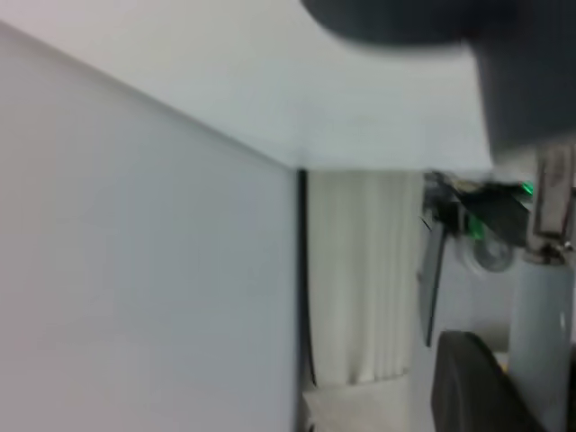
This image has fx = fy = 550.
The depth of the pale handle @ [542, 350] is 5 inches.
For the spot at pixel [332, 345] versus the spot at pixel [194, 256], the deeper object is the spot at pixel [332, 345].
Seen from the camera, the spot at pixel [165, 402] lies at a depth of 20 inches.
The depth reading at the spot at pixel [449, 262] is 132 inches.
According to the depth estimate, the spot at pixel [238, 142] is 25 inches from the camera.
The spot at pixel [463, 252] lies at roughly 126 inches from the camera.
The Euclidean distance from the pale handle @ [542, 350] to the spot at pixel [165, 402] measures 18 inches.
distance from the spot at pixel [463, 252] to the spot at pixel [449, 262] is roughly 7 inches
